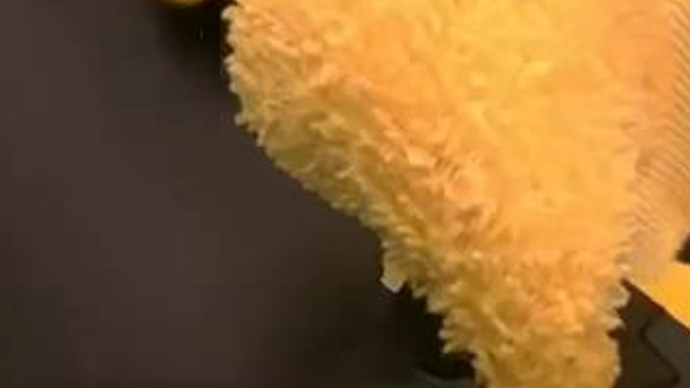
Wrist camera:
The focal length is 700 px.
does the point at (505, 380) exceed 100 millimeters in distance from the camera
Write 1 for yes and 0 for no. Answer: 0
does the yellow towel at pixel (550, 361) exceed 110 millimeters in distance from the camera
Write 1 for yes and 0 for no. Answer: 0
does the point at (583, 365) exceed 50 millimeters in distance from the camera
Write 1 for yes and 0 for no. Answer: 1
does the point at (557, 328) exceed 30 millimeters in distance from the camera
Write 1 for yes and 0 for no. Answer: 1
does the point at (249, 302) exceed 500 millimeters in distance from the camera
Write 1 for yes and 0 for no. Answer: 0
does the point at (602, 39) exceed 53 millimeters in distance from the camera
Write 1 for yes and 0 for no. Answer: 1
